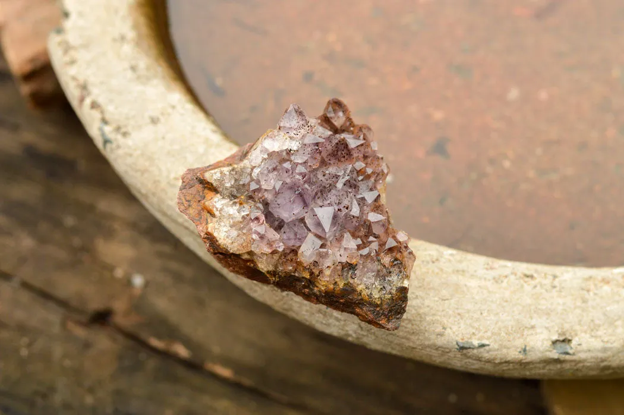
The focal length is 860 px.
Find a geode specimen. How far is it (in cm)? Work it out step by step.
Position in the image: (307, 215)
Edges: (224, 159), (406, 285)
Size in pixels = √((406 - 224)² + (285 - 159)²) = 221 px
Actual size ≈ 4.6 cm
Distance = focal length · actual size / size in pixels = 860 · 4.6 / 221 = 17.9 cm
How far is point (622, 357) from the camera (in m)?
0.196
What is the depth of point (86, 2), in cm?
22.2
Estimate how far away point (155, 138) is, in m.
0.208
